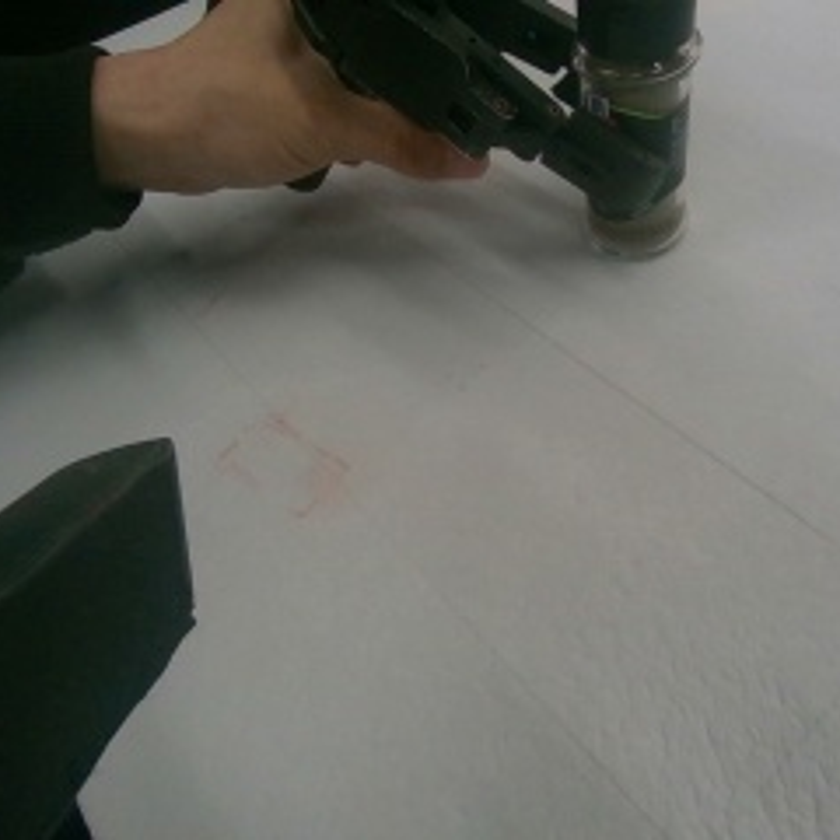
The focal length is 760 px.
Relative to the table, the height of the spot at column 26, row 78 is 4 in.
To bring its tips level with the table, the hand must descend 4 in.
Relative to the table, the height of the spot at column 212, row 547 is 0 in.
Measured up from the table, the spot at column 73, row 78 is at 3 in.
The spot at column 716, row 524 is 0 in above the table.
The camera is 8 in above the table.
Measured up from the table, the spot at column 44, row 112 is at 3 in.
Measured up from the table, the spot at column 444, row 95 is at 3 in.
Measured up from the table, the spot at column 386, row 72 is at 4 in.
